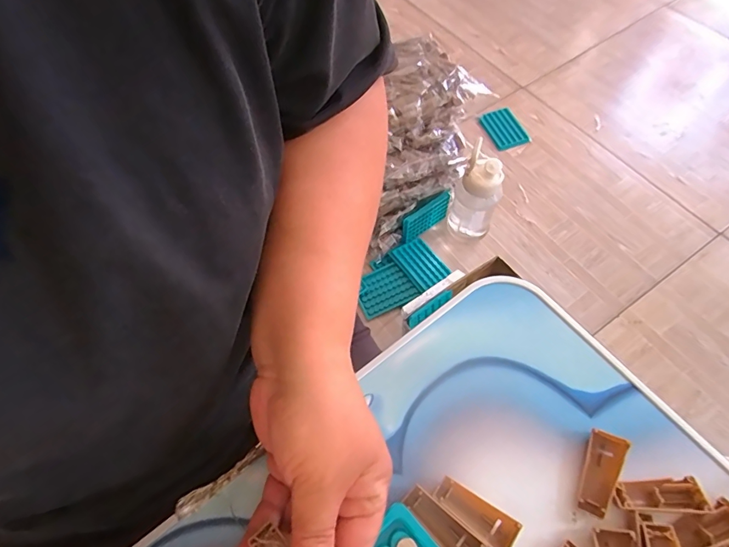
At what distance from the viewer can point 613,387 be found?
0.28 metres

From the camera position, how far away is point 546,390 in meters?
0.28

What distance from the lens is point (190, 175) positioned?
0.598 ft

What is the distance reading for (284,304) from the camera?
0.23 meters

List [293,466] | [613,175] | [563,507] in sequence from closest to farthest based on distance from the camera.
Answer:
1. [293,466]
2. [563,507]
3. [613,175]

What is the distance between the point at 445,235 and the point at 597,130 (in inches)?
20.14

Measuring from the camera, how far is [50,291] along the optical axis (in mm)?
168

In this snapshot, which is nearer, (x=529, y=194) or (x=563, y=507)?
(x=563, y=507)

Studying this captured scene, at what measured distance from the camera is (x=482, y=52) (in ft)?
4.22

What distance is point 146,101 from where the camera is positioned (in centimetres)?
16.0

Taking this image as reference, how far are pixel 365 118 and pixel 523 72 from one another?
1121 mm

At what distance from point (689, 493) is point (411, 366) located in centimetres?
17.7

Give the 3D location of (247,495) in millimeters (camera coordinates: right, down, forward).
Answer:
(-73, 140, 262)

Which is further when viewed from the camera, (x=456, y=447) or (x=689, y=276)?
(x=689, y=276)

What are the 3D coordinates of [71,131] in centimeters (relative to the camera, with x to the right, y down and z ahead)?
(-9.9, -4.8, 14.5)

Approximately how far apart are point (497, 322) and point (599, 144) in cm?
97.1

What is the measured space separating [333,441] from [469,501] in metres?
0.11

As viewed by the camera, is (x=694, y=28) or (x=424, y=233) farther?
(x=694, y=28)

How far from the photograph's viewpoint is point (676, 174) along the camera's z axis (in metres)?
1.02

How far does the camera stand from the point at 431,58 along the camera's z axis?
812 mm

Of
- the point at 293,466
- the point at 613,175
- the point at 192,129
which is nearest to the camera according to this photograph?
the point at 192,129

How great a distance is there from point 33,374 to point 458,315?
24.9 centimetres

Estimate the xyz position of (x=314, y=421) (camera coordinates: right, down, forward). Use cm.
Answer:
(-2.4, 7.2, 20.5)
